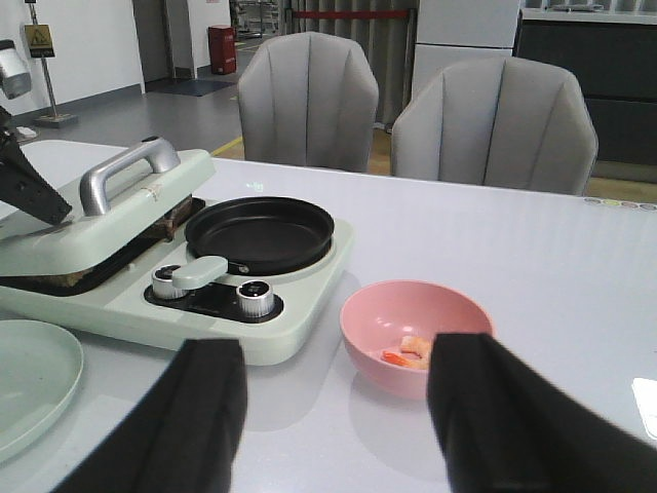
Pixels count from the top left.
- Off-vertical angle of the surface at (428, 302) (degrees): 28
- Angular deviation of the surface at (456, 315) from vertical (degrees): 27
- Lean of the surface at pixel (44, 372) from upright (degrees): 87
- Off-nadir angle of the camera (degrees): 62
